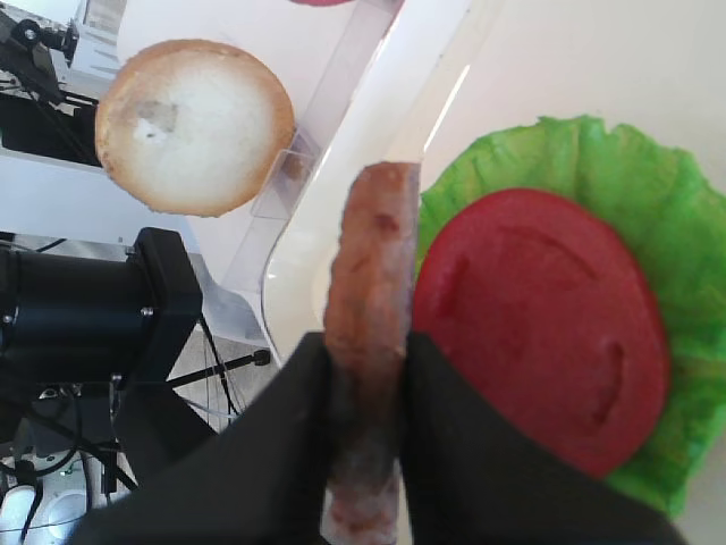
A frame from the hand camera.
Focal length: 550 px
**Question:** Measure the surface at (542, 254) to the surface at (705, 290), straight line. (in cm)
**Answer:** 3.9cm

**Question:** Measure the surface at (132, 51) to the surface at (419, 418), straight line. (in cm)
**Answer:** 58.6cm

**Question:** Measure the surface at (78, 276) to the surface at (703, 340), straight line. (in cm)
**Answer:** 39.0cm

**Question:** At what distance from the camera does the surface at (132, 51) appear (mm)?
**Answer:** 569mm

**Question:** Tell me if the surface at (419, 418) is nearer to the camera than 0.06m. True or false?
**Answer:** false

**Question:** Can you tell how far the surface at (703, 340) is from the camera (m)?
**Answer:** 0.129m

